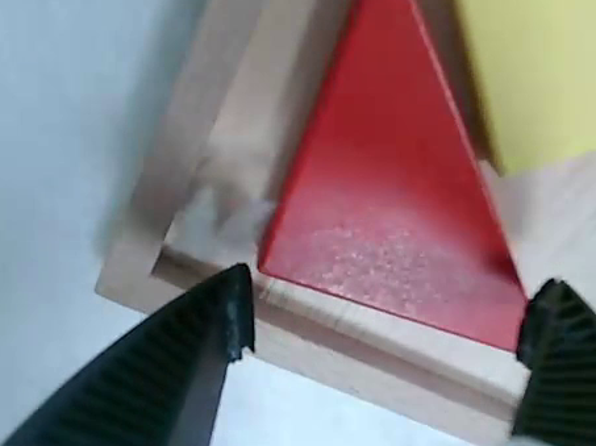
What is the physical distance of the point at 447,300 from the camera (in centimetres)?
13.9

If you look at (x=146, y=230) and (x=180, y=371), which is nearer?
(x=180, y=371)

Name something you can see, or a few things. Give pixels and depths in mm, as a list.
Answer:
- tray (229, 120): 127 mm
- red triangle (388, 186): 127 mm

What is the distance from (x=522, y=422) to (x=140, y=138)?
0.094 metres

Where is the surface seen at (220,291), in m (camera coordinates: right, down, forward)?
(-0.015, 0.014, 0.119)

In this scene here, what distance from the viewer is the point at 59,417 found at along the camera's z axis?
0.086 meters

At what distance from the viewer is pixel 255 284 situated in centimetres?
14.6

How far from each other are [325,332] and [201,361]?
0.175 feet

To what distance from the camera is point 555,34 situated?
0.111 metres

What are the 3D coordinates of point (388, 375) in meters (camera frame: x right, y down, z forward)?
(0.022, 0.037, 0.150)

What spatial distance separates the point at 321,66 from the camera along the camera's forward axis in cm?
12.2

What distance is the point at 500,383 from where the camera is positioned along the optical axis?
160 millimetres

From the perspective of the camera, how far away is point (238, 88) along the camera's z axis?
0.124 meters

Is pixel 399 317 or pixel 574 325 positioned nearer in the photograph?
pixel 574 325

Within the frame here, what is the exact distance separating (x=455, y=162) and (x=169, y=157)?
60mm

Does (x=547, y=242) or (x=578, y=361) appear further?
(x=547, y=242)

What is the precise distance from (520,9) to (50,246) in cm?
11.6

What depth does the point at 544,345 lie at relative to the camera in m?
0.106
